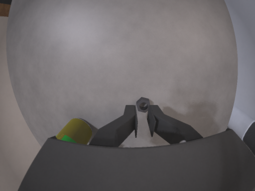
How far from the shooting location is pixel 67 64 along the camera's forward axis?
0.139m

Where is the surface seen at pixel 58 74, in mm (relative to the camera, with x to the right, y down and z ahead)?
(-123, -38, 145)

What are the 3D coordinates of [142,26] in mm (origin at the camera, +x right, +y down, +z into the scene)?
(21, -93, 113)

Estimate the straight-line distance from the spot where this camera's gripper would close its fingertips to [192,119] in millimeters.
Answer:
112

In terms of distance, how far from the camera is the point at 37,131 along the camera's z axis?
0.709ft

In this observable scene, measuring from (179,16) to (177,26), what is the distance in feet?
0.063

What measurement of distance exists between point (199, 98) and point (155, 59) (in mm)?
100

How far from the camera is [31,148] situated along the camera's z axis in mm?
330

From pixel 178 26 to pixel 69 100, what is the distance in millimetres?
215

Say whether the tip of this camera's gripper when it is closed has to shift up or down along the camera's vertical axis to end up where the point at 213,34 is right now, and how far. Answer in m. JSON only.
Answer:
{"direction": "up", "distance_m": 0.121}

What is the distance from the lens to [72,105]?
16.4 cm

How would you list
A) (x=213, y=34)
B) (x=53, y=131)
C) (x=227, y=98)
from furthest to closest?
(x=53, y=131) → (x=227, y=98) → (x=213, y=34)

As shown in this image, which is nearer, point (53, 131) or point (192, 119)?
point (192, 119)

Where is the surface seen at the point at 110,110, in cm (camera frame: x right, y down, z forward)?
(-2.7, 2.5, 16.0)

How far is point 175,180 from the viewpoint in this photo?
0.026 m

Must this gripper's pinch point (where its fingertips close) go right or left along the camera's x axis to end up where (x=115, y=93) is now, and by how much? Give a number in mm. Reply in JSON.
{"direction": "left", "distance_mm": 35}

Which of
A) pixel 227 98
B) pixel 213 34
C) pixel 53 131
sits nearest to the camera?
pixel 213 34

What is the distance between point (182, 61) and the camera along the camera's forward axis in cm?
12.4

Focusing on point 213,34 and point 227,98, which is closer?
point 213,34

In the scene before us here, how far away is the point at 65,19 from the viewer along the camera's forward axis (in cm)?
11.1

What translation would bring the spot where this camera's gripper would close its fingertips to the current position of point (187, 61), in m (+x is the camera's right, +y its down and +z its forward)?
(0.070, -0.070, 0.008)

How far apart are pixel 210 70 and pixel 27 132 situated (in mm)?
781

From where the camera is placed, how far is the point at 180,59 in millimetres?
123

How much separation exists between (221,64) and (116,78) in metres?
0.185

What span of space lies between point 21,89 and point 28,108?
0.187 ft

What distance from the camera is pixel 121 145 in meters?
0.187
